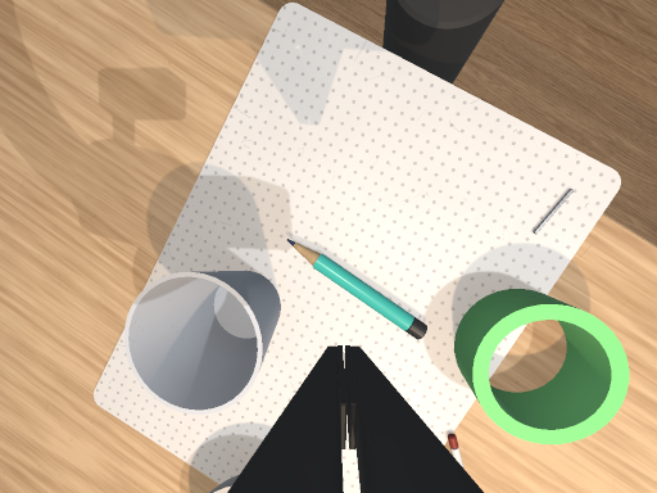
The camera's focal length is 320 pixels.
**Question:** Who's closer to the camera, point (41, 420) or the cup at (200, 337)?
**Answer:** cup at (200, 337)

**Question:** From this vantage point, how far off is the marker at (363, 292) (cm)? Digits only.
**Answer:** 26.0

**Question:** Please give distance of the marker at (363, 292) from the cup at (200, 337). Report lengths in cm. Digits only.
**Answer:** 13.7

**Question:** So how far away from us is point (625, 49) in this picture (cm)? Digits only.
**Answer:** 103.9

